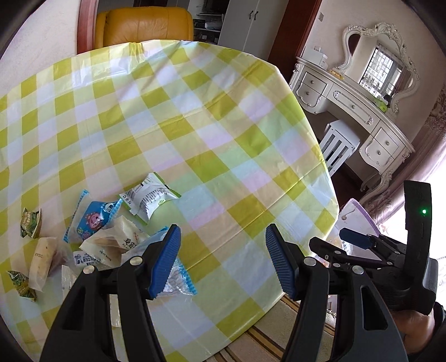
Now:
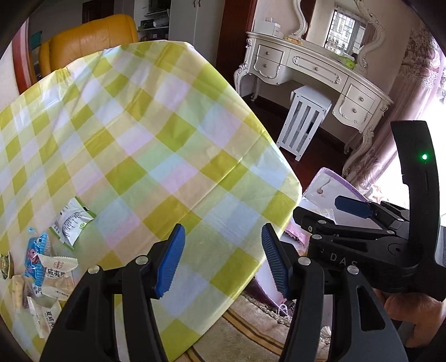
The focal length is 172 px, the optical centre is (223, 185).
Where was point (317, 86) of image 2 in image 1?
[350, 123]
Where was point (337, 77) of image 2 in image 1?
[370, 118]
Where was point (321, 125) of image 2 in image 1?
[346, 160]
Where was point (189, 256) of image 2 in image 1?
[265, 245]
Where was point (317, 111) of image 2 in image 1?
[346, 147]
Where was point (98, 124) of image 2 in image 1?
[174, 110]
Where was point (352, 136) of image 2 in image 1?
[371, 175]
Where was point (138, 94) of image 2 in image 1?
[220, 96]
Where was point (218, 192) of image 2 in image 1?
[286, 199]
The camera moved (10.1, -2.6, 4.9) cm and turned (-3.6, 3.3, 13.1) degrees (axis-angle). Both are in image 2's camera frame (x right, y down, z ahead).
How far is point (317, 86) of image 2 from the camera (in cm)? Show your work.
In image 1: (350, 123)
Lens distortion: too large to triangulate
Estimated depth ≈ 110.6 cm
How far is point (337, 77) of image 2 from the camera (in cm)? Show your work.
In image 1: (370, 118)
Lens distortion: too large to triangulate
Estimated depth ≈ 79.6 cm
